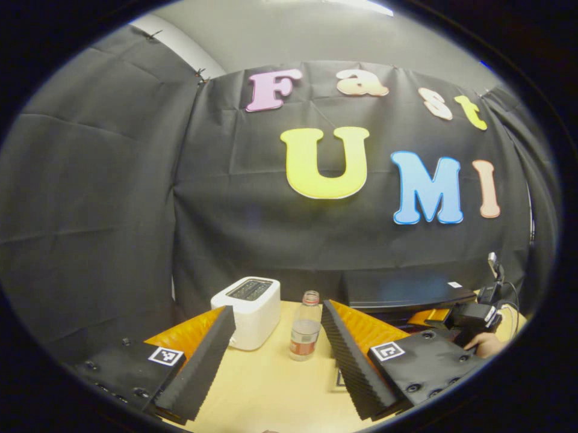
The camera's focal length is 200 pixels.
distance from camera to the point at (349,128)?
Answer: 71.0cm
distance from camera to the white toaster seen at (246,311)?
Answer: 36.7cm
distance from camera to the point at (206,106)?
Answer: 85.9cm
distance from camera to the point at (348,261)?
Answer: 68.8cm
